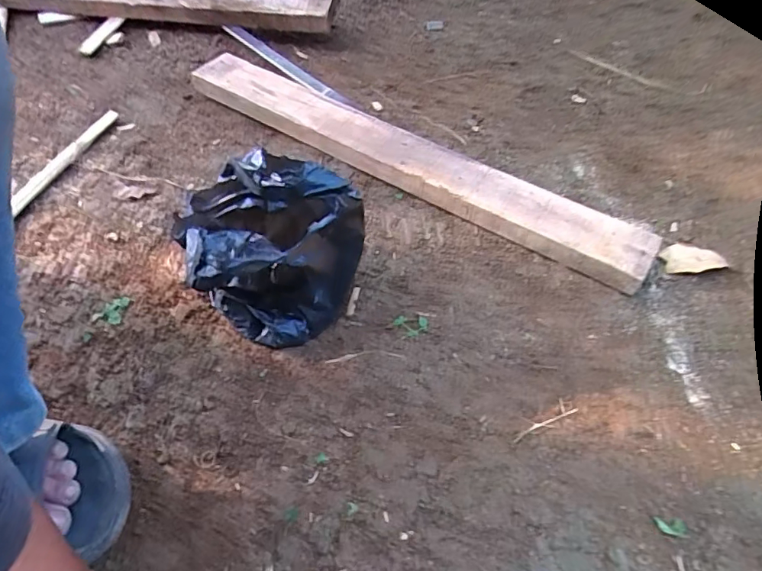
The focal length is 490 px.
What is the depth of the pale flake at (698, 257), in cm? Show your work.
Endpoints: (661, 259), (723, 257)
Actual span ≈ 8.0 cm
Span in the image = √((723 − 661)² + (259 − 257)²) = 62 px
Depth = focal length × actual span ÷ span in the image = 490 × 8.0 ÷ 62 = 63.2 cm
